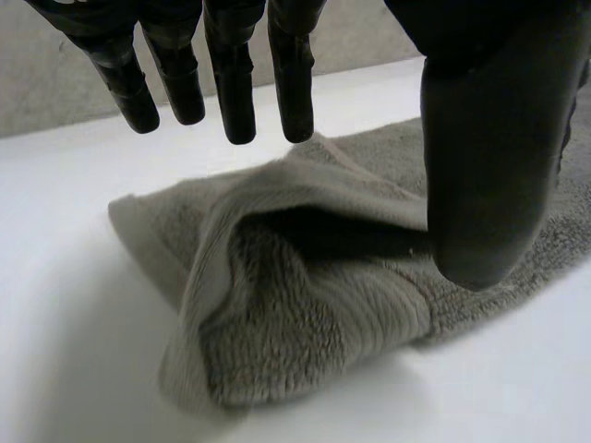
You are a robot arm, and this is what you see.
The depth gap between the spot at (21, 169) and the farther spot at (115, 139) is 0.084 meters.
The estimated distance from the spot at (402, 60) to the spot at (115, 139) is 0.697 meters.
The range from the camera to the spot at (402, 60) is 0.857 meters.
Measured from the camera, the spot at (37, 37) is 0.471 meters away.
